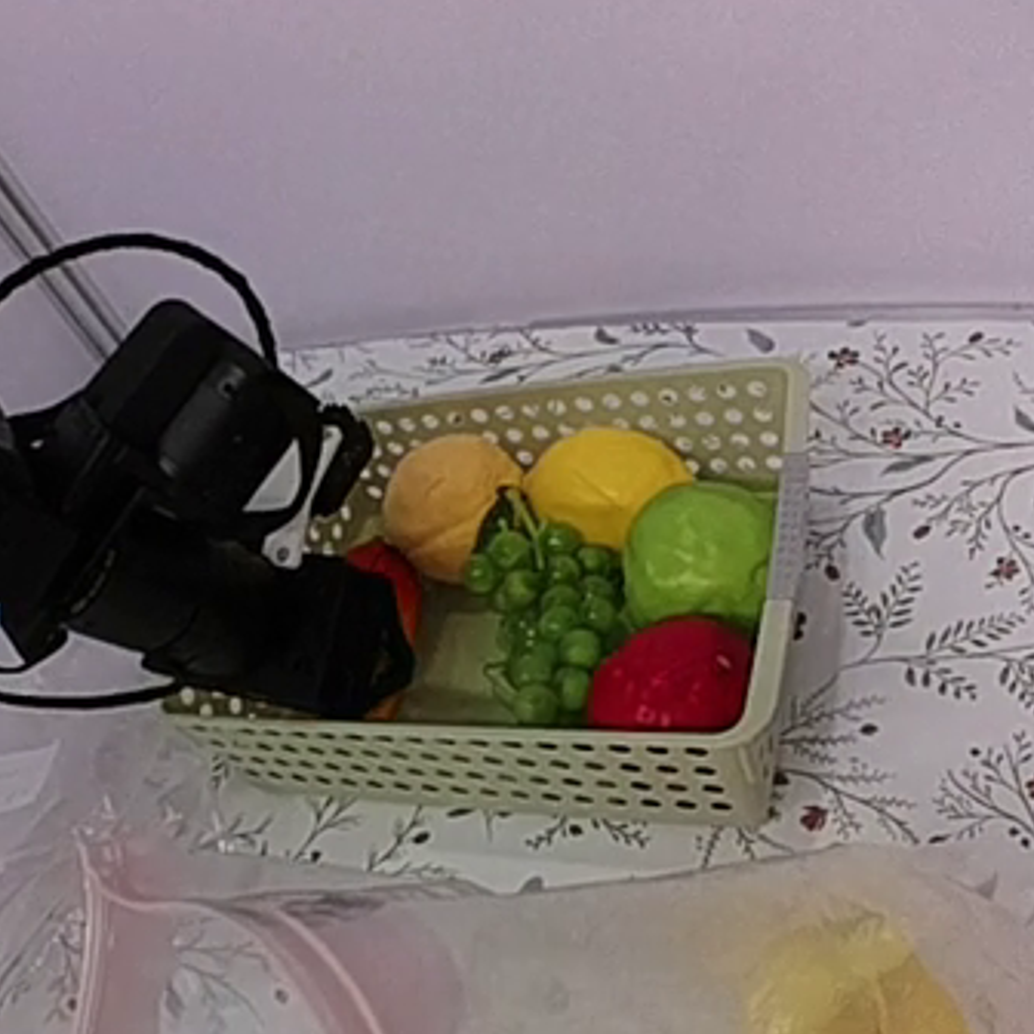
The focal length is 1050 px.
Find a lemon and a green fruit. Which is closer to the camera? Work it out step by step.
Lemon: pixel (601, 475), depth ≈ 48.8 cm
Green fruit: pixel (697, 546), depth ≈ 43.0 cm
Comparison: 43.0 < 48.8
Closer to the camera: green fruit
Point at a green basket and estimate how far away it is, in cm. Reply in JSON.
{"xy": [730, 416], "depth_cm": 49.2}
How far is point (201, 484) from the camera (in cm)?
35.9
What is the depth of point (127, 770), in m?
0.54
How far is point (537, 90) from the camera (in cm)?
56.4
